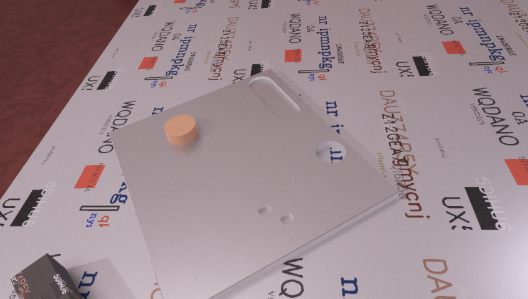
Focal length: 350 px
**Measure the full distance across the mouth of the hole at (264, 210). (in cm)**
1.0 cm

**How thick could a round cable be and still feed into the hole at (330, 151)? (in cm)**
2.5 cm

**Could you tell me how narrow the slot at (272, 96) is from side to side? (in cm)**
2.6 cm

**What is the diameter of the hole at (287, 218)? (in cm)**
1.0 cm

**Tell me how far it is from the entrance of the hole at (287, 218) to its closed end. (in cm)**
0.4 cm

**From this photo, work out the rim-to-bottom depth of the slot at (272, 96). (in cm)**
0.3 cm

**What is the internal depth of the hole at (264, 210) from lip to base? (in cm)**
0.4 cm

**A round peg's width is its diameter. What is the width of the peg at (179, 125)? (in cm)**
2.9 cm

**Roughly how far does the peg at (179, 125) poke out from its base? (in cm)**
1.2 cm

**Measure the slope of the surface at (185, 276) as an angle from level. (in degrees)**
0 deg

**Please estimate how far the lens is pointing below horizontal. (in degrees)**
47 deg

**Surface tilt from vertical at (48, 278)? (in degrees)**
90 deg

